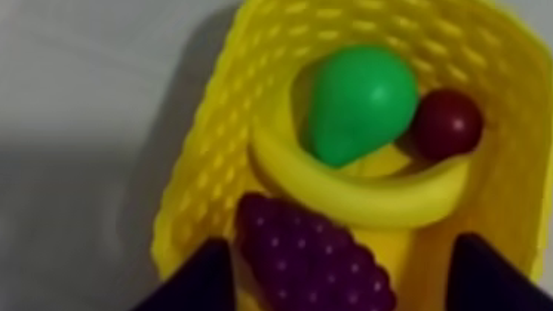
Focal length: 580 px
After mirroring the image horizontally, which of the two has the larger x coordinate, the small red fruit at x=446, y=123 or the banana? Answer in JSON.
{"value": "the banana"}

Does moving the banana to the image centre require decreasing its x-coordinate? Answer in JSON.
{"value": "yes"}

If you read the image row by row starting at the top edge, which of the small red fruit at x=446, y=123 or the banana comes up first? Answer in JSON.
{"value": "the small red fruit"}

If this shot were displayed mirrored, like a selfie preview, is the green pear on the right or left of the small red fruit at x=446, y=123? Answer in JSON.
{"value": "right"}

